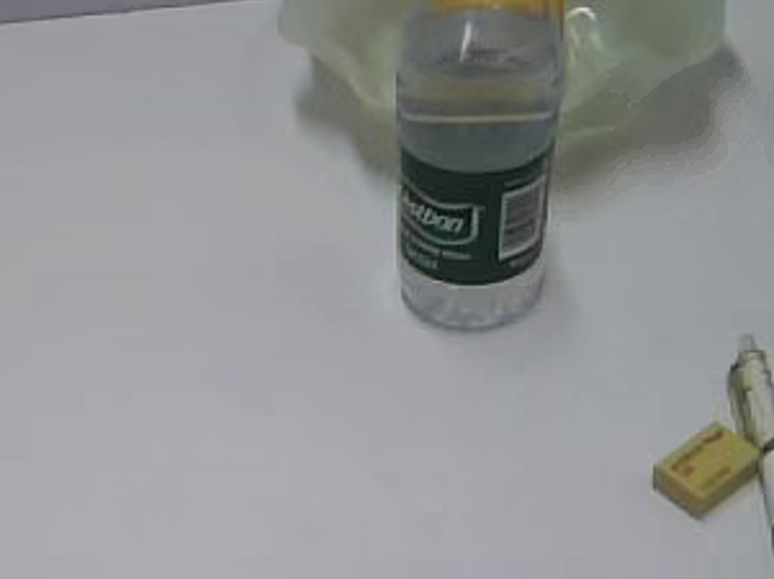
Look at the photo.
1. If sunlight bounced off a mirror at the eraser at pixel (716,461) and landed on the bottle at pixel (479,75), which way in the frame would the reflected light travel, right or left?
Left.
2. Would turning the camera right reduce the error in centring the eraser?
Yes.
